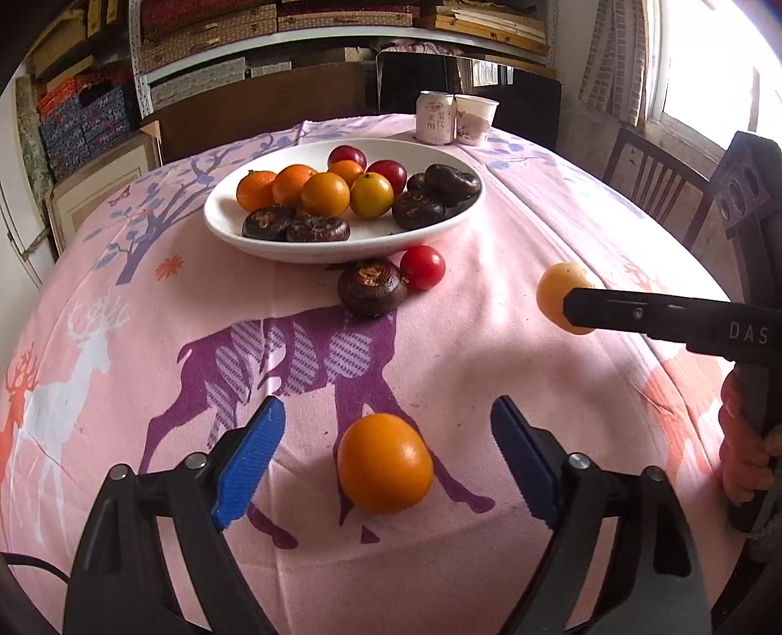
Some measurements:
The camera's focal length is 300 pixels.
Q1. I'd like to know the width of the red tomato. (in cm) Roughly is fine.
A1. 3 centimeters

Q2. Report the depth value at the drink can. (in cm) Roughly is fine.
A2. 39 centimeters

Q3. From the camera's point of view, which is nearer: the paper cup or the dark chestnut?
A3. The dark chestnut

Q4. need distance the dark chestnut at (373, 287) to the orange at (385, 462)
(in cm) Roughly is fine.
A4. 10 centimeters

Q5. What distance separates the red tomato from the camera, in cm? Roughly is fine.
A5. 18 centimeters

